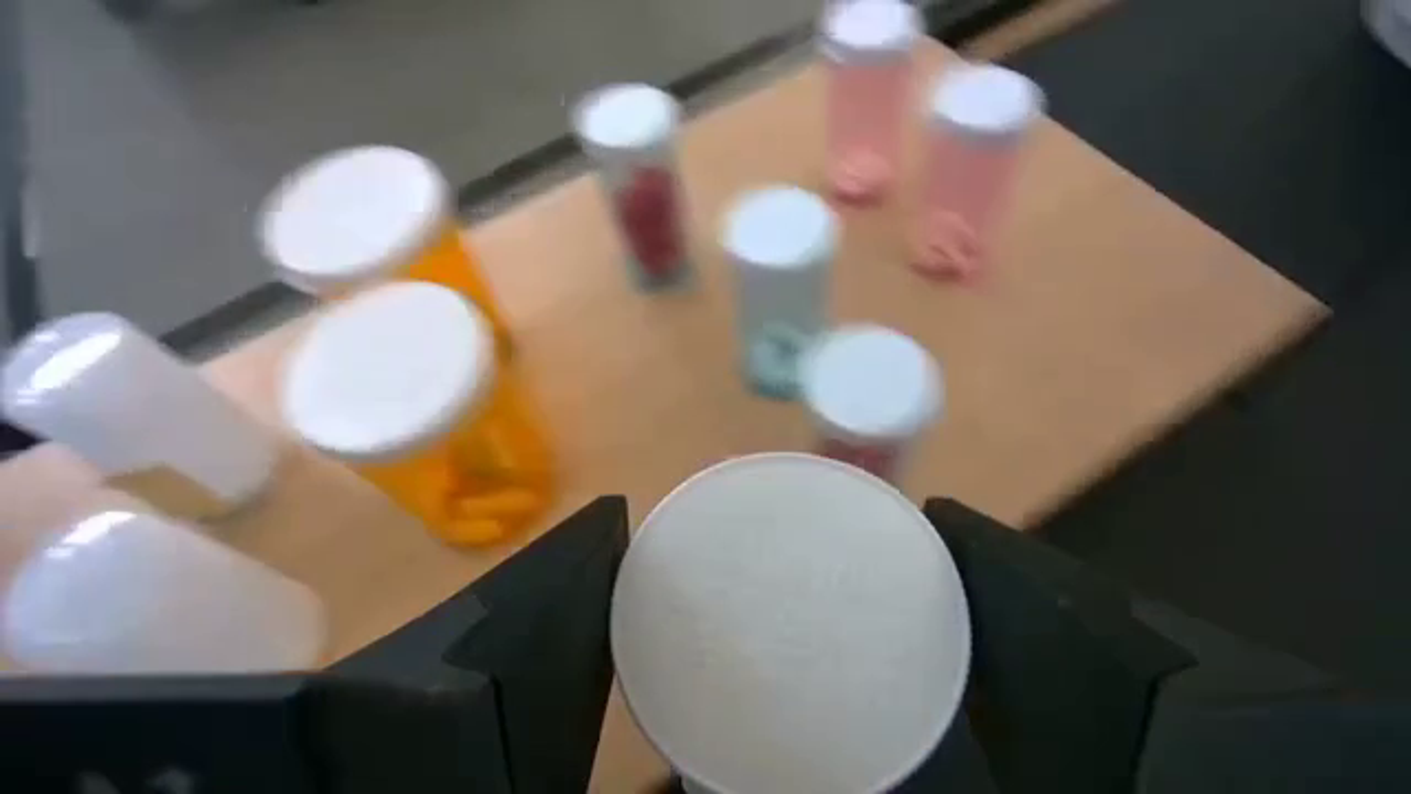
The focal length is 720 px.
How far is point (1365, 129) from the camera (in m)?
0.306
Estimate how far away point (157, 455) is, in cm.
18.3
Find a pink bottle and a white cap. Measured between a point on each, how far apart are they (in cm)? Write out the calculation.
Pink bottle: pixel (986, 100), depth ~ 18.3 cm
White cap: pixel (389, 371), depth ~ 15.0 cm
Gap in the image plane ~ 15.6 cm
Depth gap = 18.3 - 15.0 = 3.3 cm
Total distance = sqrt(gap in the image plane**2 + depth gap**2) = sqrt(15.6**2 + 3.3**2) = 15.9 cm
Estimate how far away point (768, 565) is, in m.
0.088
